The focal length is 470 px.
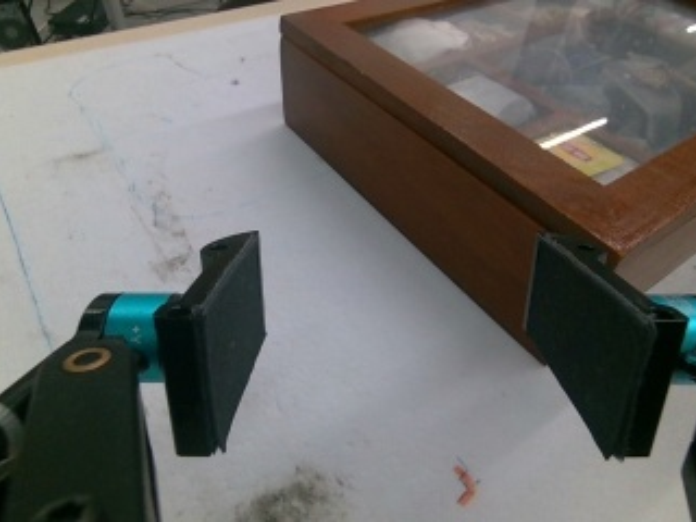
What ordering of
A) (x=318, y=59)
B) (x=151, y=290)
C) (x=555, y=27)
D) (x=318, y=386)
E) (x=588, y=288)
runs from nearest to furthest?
1. (x=588, y=288)
2. (x=318, y=386)
3. (x=151, y=290)
4. (x=318, y=59)
5. (x=555, y=27)

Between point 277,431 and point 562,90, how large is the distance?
0.620 feet

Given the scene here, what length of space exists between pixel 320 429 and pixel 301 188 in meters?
0.13

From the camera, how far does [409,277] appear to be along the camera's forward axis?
0.659ft

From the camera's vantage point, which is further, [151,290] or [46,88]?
[46,88]

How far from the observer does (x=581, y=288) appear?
0.291ft

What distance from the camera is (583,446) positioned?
15.3 centimetres

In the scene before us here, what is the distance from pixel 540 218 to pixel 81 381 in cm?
13.3

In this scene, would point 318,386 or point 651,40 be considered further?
point 651,40

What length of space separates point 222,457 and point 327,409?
36 millimetres

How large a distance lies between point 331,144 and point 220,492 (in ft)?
0.54

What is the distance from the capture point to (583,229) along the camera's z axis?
0.14 metres

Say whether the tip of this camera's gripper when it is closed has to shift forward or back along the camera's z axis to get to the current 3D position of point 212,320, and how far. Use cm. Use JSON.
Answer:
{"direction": "back", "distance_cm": 3.5}

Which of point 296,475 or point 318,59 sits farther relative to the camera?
point 318,59

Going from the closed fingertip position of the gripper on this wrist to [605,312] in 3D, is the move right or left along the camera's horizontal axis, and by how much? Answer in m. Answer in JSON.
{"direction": "right", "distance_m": 0.034}

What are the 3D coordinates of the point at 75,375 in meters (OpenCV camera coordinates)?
(-0.038, 0.016, 0.066)

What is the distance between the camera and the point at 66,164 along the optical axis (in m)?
0.24

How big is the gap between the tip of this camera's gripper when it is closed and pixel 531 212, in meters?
0.07

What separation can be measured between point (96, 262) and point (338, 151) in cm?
12.2

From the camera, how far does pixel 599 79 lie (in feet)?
0.73

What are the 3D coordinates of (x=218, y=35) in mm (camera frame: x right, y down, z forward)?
(-99, -173, 362)

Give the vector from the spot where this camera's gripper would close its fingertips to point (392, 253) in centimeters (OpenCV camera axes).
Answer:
(0.9, -1.1, 9.7)

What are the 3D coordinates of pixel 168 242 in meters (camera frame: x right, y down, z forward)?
(-0.079, -0.008, 0.209)

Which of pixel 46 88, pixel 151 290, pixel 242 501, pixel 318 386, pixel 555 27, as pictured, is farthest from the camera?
pixel 46 88

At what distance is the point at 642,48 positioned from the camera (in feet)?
0.82

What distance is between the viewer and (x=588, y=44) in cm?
24.9

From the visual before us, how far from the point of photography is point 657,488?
145 mm
